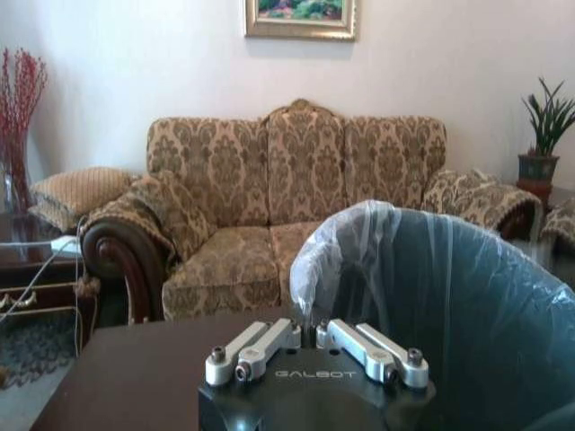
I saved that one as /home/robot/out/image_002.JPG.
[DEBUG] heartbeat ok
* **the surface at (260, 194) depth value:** 6.4 feet.
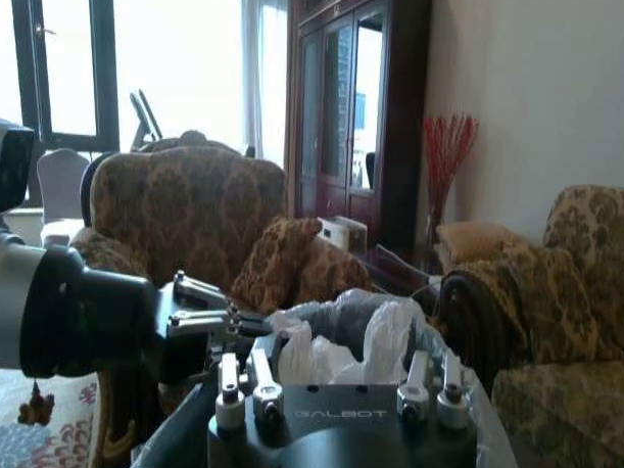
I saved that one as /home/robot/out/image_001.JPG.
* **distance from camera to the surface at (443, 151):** 8.1 feet.
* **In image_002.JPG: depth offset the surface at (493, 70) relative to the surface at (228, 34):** 1.2 feet.
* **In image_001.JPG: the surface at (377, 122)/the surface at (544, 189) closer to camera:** The surface at (544, 189).
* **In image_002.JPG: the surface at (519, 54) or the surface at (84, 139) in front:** The surface at (84, 139).
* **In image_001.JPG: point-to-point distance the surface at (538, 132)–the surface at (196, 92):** 10.5 feet.
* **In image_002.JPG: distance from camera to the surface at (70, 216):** 5.1 feet.
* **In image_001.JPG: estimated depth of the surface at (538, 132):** 6.7 feet.
